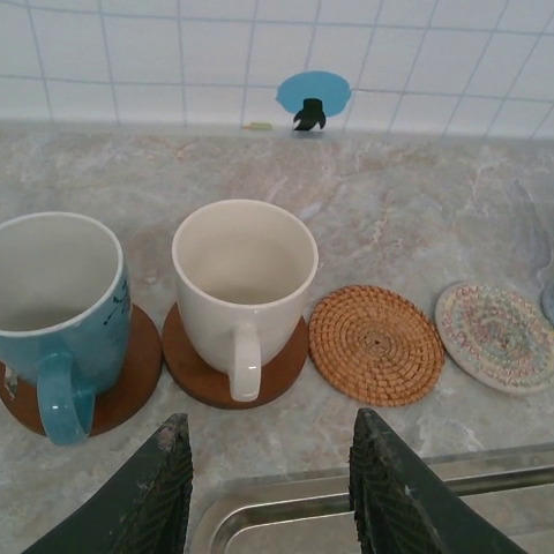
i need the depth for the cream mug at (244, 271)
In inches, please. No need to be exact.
Close to 12 in.
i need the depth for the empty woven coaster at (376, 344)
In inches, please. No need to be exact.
Close to 14 in.
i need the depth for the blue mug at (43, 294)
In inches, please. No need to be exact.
Close to 11 in.
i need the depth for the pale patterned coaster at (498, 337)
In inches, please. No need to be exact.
Close to 14 in.
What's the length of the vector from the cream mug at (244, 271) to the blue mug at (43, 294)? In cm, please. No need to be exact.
Straight line: 13 cm.
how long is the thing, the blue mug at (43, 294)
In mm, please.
It measures roughly 115 mm.
